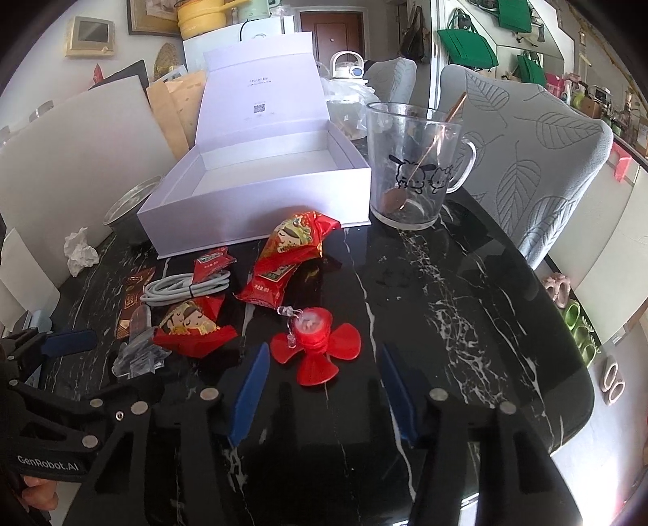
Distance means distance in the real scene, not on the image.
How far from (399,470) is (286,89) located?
51.4 centimetres

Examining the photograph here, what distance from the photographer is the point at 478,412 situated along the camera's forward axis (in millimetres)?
63

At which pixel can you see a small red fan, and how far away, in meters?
[316, 344], 0.136 meters

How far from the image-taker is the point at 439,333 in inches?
6.11

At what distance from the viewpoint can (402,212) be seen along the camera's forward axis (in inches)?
8.30

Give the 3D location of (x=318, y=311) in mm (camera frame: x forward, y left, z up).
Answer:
(141, 2, -18)

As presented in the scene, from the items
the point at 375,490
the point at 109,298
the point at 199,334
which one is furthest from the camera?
the point at 109,298

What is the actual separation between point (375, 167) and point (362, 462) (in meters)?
0.216

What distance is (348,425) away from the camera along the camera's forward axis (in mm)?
122

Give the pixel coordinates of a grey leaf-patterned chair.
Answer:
[526, 170]

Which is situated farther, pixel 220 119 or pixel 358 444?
pixel 220 119

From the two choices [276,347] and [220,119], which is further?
[220,119]

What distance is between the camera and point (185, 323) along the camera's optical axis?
0.453 feet

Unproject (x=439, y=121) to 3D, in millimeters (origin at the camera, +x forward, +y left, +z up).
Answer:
(136, -83, 112)

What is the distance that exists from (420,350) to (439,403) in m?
0.085

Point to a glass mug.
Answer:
[413,166]

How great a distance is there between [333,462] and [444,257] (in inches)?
7.17

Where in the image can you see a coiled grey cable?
(186,287)

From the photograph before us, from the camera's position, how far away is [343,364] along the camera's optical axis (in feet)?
0.483

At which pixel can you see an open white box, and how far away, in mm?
(259, 210), 210 mm

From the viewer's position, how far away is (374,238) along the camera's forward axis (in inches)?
8.78

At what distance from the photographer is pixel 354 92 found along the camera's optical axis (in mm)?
351
